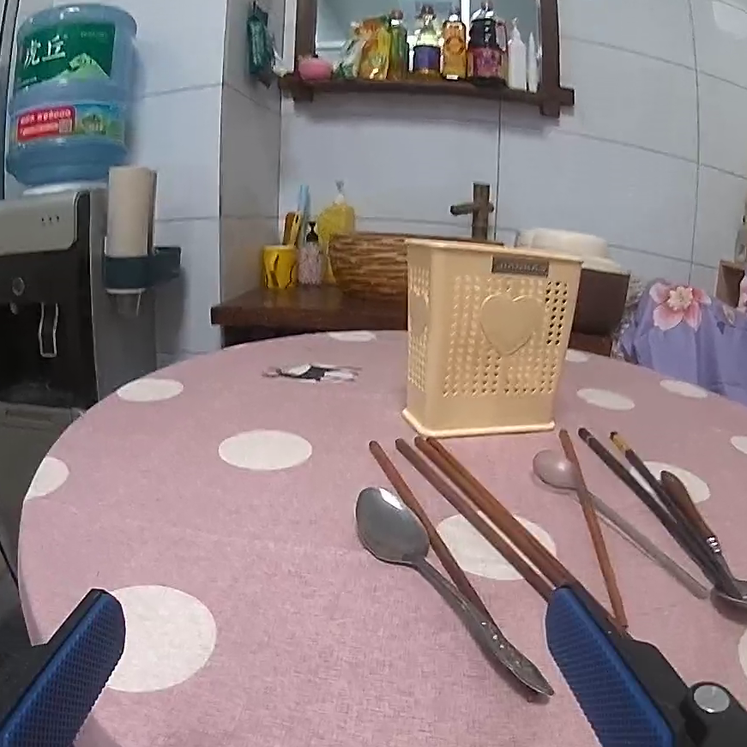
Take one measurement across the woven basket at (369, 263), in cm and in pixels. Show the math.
Real size ~ 12.9 cm
Opposite edges: (367, 232), (367, 297)
Size in pixels = 297 - 232 = 65 px
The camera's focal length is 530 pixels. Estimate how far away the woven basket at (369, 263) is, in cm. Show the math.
Distance = focal length * real size / size in pixels = 530 * 12.9 / 65 = 105.2 cm
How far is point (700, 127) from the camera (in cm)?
101.7
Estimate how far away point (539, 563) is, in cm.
26.3
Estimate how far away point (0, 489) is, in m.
1.03
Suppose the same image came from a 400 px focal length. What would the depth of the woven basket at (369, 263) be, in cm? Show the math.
Distance = focal length * real size / size in pixels = 400 * 12.9 / 65 = 79.4 cm
